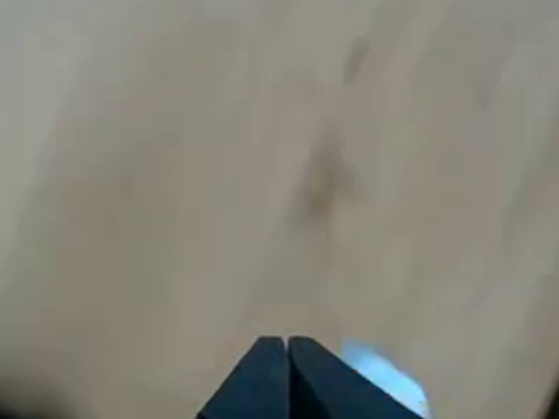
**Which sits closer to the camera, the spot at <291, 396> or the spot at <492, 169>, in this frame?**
the spot at <291, 396>

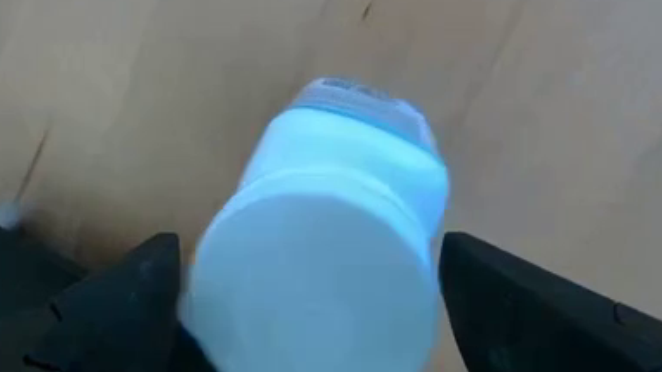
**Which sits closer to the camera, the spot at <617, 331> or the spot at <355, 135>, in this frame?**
the spot at <617, 331>

